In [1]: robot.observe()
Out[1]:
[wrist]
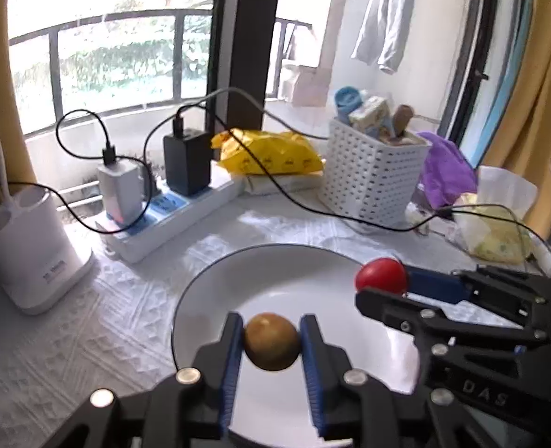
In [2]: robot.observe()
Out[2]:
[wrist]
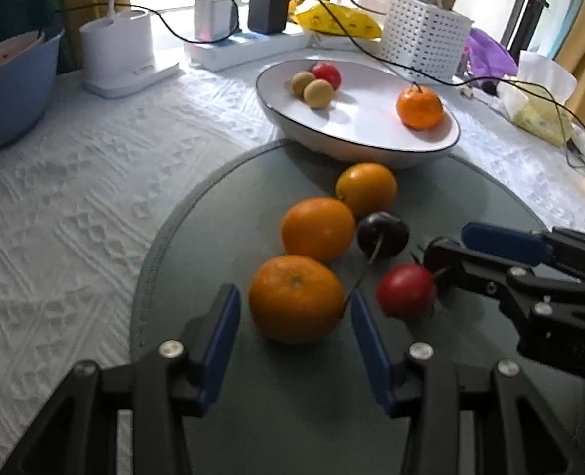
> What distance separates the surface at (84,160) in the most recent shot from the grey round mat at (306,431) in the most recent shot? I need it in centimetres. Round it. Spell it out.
twenty-two centimetres
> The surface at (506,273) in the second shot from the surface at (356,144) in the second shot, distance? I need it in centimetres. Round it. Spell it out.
eleven centimetres
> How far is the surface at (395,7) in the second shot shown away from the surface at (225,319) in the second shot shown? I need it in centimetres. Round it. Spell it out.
forty-two centimetres
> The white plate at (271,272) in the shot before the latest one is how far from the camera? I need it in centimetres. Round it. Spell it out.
twenty-five centimetres
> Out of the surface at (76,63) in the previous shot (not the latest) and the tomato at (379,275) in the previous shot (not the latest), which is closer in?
the tomato at (379,275) in the previous shot (not the latest)
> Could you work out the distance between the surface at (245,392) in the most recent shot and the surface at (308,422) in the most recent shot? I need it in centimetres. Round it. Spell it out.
three centimetres
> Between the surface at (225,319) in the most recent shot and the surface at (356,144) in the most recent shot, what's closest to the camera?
the surface at (225,319) in the most recent shot
